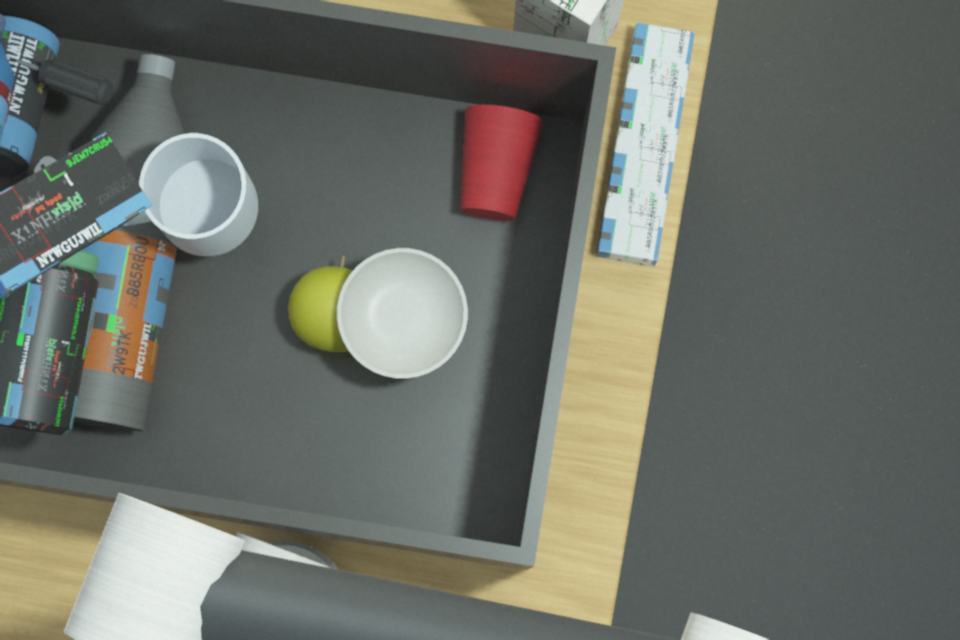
From the lens, point [464, 551] is about 163 cm away.
The additional distance from the camera to point [811, 561], beyond the box at [645, 145], is 91 cm.
The depth of the jar at [46, 346] is 171 cm.
distance from the box at [645, 145] to the cup at [496, 160] is roughly 13 cm
The straight-line distance between the bowl at [402, 313] and the jar at [46, 346] is 29 cm.
In this image, the depth of the cup at [496, 160] is roughly 183 cm.
